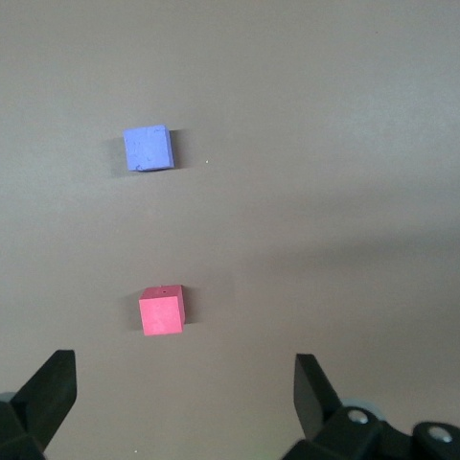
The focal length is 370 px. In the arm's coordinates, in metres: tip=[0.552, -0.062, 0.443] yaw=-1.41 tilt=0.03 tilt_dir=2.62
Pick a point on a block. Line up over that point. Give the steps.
Block: pixel (162, 307)
Going straight down, the gripper lands at: (207, 242)
Offset right in the image ≈ -0.069 m
Offset up in the image ≈ -0.091 m
Image right, in the arm's axes = (cos(yaw), sin(yaw)) = (cos(-1.41), sin(-1.41)) = (0.160, -0.987)
Image up, in the arm's axes = (-sin(yaw), cos(yaw)) = (0.987, 0.160)
Move = offset right × image right + offset up × image up = -0.069 × (0.160, -0.987) + (-0.091) × (0.987, 0.160) = (-0.101, 0.054) m
Target = tip + move = (0.552, -0.062) + (-0.101, 0.054) = (0.451, -0.008) m
Length of the move = √((-0.101)² + 0.054²) = 0.115 m
Already lined up (within 0.02 m)? 0.115 ≥ 0.02, so no
